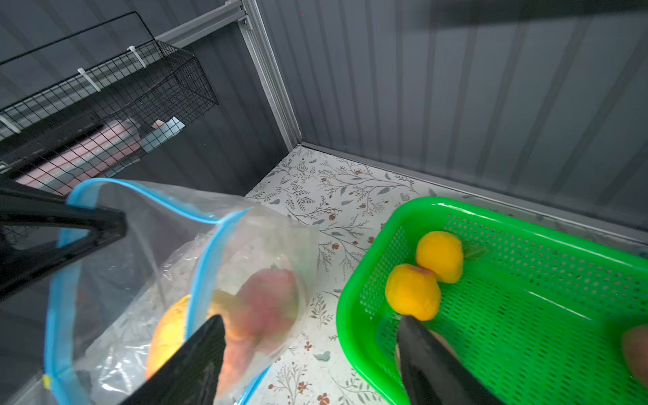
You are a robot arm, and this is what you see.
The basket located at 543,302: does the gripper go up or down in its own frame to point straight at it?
down
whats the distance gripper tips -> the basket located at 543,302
399 millimeters
